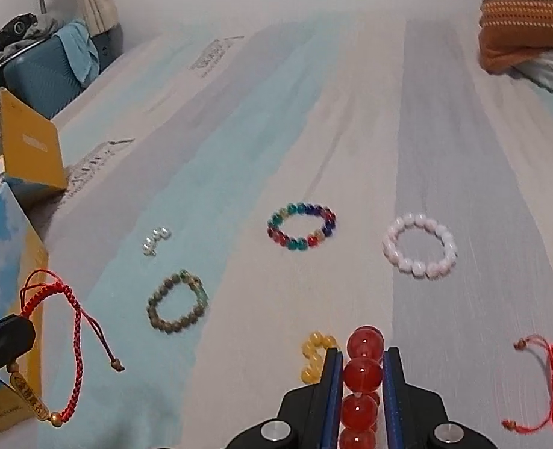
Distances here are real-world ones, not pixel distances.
distance from pixel <518, 109> to pixel <177, 3> is roughly 1.175 meters
In this image, the depth of pixel <149, 254> is roughly 0.384 meters.
Pixel <133, 345> has a depth from the camera of 0.298 meters.
The range from the camera to pixel <518, 109> is 0.544 meters.
The actual distance between pixel <149, 254> and pixel <187, 260> is close to 0.053 meters.
The distance from the camera to pixel <177, 3> is 1.153 meters.
Pixel <135, 427> is at a depth of 0.240 meters.
